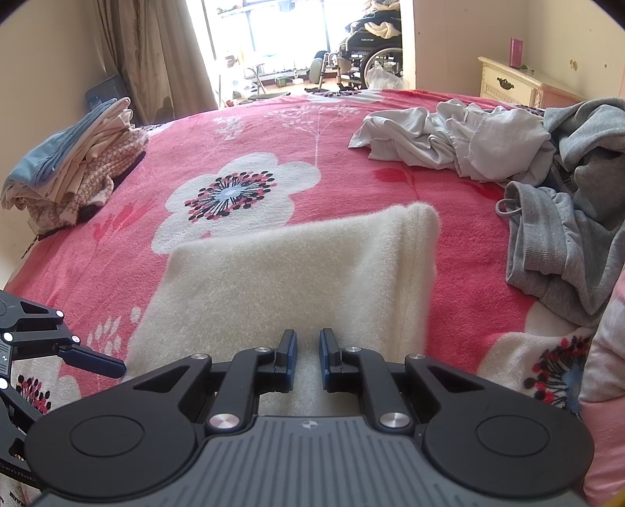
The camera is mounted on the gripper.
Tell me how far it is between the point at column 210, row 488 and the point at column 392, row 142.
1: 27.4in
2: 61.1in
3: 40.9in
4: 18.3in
4
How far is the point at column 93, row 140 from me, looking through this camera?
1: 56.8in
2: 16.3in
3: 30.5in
2
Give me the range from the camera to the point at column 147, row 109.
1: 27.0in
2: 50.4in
2
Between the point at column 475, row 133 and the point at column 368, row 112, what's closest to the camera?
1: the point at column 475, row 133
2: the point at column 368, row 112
1
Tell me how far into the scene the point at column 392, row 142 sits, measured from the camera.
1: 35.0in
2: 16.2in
2
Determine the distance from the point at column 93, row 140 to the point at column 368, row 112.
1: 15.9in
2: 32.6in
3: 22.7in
3
